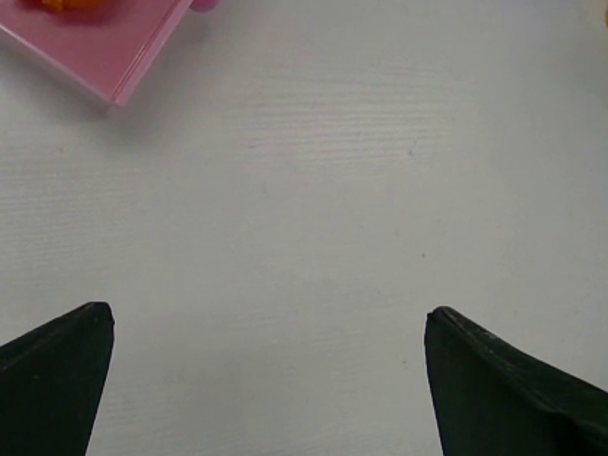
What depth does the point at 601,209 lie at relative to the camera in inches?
17.36

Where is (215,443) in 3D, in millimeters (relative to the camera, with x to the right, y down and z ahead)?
(-53, 130, 341)

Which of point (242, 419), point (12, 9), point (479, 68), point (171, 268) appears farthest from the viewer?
point (479, 68)

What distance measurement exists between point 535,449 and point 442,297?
0.32 metres

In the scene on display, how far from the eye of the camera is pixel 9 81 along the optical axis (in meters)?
0.28

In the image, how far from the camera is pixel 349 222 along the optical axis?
0.36 m

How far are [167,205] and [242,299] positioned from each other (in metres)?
0.07

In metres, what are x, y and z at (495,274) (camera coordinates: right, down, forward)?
(0.134, 0.033, 0.408)

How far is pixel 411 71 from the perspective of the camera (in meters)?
0.37

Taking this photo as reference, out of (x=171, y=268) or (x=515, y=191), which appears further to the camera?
(x=515, y=191)

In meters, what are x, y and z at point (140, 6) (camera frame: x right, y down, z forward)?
(-0.085, -0.115, 0.300)

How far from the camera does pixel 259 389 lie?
0.35 m

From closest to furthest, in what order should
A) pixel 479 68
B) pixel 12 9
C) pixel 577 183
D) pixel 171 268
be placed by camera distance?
pixel 12 9
pixel 171 268
pixel 479 68
pixel 577 183

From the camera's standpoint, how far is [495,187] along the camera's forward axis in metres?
0.40

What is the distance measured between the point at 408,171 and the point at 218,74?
135 mm

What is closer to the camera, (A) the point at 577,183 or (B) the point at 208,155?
(B) the point at 208,155

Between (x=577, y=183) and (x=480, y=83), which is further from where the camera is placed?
(x=577, y=183)

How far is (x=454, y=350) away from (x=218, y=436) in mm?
254

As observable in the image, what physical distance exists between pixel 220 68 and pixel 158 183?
7.3cm

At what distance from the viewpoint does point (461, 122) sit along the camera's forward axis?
0.39 meters

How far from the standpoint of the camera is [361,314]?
37.0 cm

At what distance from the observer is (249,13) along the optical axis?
326 mm

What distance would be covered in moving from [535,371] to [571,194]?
36.8cm
